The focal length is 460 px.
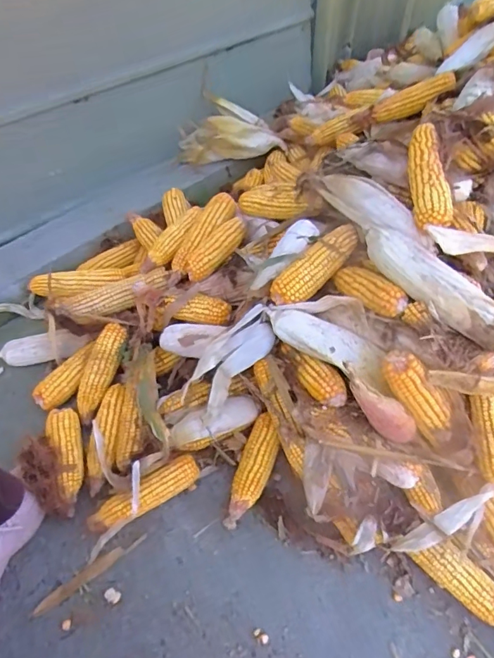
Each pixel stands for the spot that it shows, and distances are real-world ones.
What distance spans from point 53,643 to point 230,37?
1.170m

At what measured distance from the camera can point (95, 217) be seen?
1.028 metres

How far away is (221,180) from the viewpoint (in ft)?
3.589

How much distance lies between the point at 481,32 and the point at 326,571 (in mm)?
1055

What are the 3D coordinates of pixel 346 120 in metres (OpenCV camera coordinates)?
(0.211, -0.443, 0.986)

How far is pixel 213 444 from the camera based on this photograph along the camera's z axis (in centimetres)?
71.6

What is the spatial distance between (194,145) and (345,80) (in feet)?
1.718

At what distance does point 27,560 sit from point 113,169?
780mm

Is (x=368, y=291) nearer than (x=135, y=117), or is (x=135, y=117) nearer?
(x=368, y=291)

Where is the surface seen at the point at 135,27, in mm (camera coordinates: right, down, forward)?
(-225, -607, 935)

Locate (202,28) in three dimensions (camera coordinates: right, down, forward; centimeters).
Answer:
(-9.6, -64.9, 100.0)

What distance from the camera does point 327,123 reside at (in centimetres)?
99.2

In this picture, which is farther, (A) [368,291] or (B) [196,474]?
(B) [196,474]

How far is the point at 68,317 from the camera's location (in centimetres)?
77.0

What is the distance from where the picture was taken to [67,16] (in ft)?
2.754

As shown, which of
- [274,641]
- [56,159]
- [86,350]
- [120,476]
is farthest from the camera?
[56,159]

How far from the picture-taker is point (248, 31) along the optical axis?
106.9 cm

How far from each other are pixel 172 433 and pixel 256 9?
95.7 cm

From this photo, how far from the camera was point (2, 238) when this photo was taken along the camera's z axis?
38.64 inches

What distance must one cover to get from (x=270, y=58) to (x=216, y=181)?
35.9cm

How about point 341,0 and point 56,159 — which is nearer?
point 56,159

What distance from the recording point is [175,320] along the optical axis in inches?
30.05

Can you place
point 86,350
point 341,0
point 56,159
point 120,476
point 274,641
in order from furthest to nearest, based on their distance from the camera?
point 341,0
point 56,159
point 86,350
point 120,476
point 274,641
